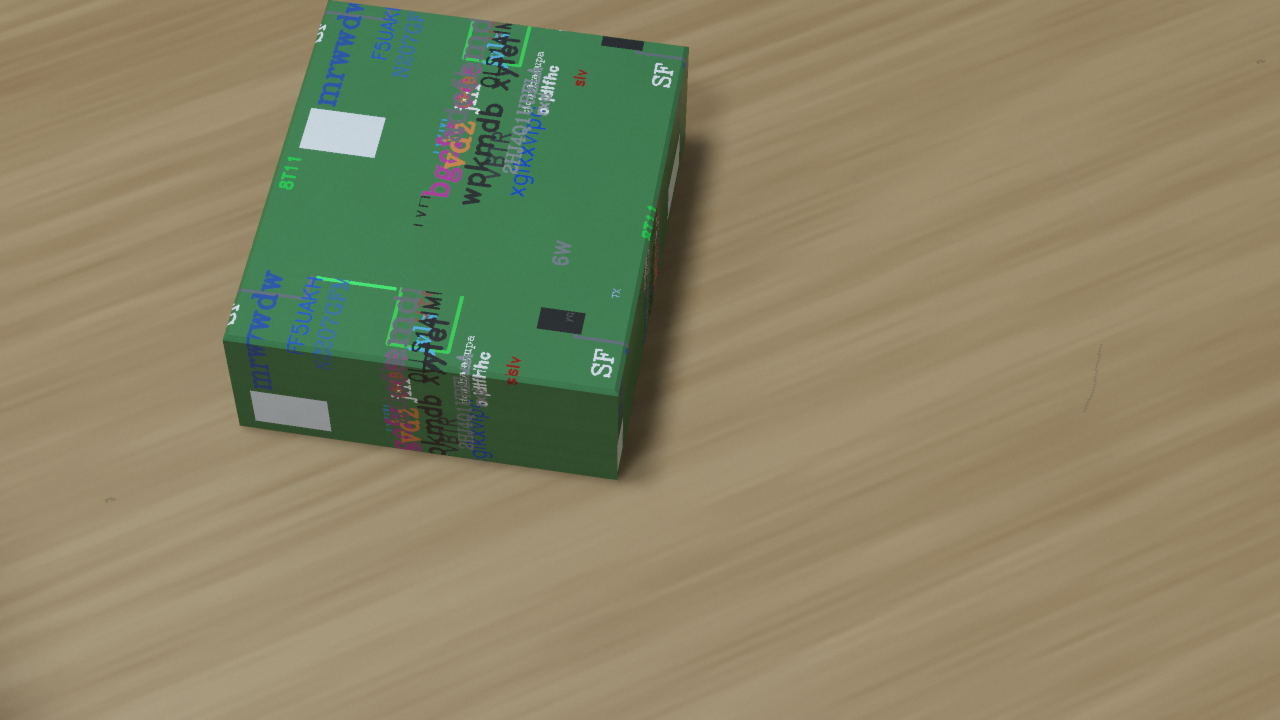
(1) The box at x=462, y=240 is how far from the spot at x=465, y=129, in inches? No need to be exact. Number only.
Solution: 1
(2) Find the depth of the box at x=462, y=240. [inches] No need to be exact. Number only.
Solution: 19
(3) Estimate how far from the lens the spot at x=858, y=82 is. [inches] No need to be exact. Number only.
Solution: 21
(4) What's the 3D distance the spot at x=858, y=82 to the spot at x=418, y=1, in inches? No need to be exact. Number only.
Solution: 4
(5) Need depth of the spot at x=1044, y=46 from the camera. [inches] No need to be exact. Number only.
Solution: 22
